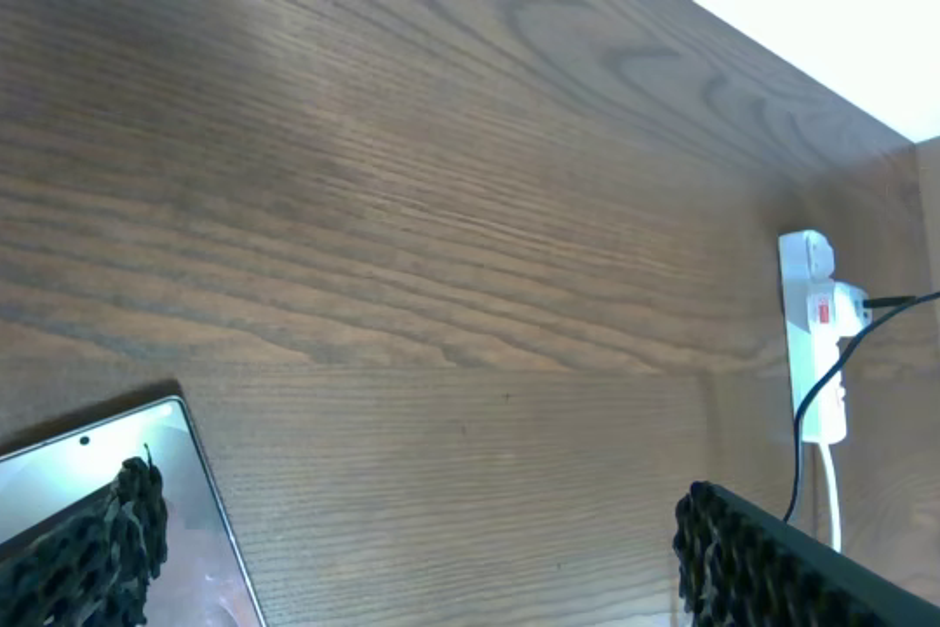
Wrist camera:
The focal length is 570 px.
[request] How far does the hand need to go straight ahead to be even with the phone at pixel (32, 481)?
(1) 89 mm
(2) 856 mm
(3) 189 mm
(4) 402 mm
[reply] 1
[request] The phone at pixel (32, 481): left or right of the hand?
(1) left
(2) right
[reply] 1
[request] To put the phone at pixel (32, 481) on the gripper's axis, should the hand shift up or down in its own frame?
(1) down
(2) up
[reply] 1
